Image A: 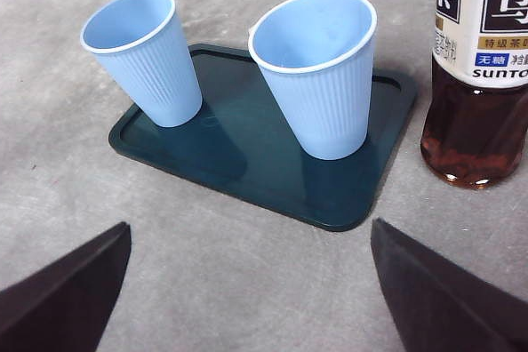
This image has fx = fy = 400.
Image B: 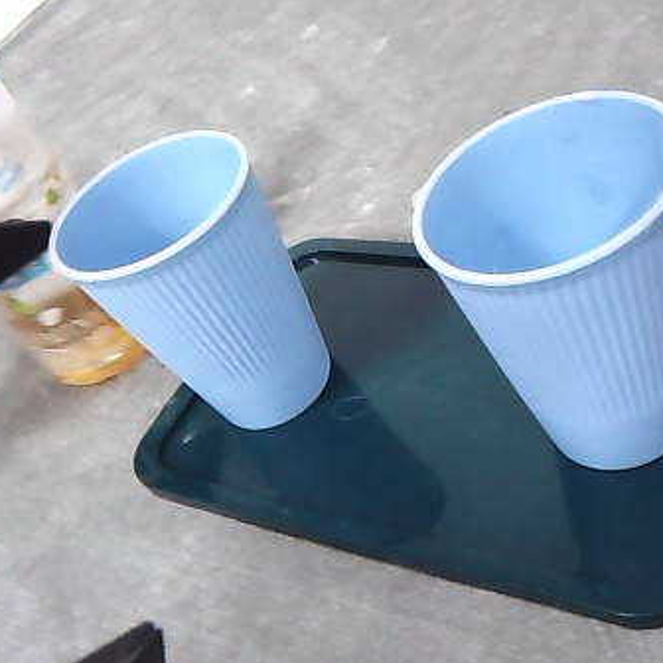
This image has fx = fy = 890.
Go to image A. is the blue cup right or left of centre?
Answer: left
